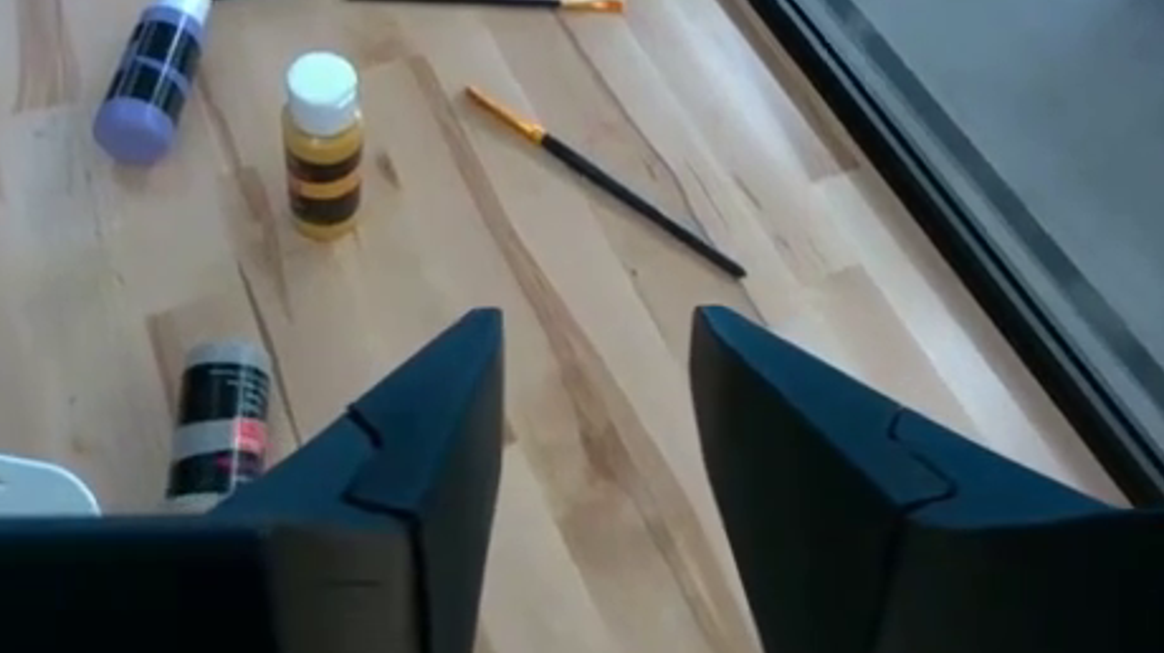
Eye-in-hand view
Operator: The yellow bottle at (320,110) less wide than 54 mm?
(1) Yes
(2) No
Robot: 1
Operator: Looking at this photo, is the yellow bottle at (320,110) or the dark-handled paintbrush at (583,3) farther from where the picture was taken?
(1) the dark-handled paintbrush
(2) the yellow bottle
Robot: 1
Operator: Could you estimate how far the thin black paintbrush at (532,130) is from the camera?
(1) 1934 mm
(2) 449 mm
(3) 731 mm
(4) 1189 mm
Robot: 2
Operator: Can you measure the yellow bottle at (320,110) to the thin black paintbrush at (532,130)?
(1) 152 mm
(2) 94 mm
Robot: 1
